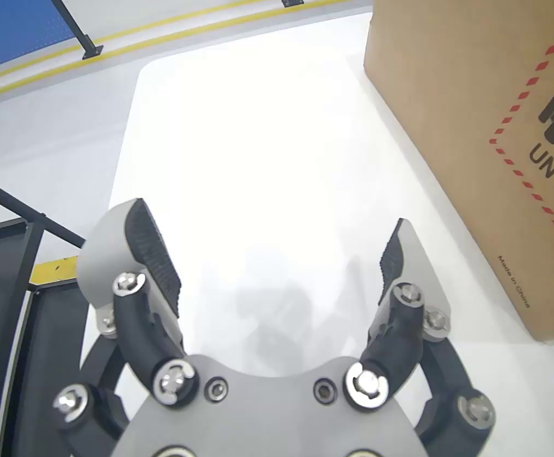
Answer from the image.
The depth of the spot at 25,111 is 144.6 cm.
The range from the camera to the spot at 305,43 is 33.6 cm.
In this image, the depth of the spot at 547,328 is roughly 14.7 cm.
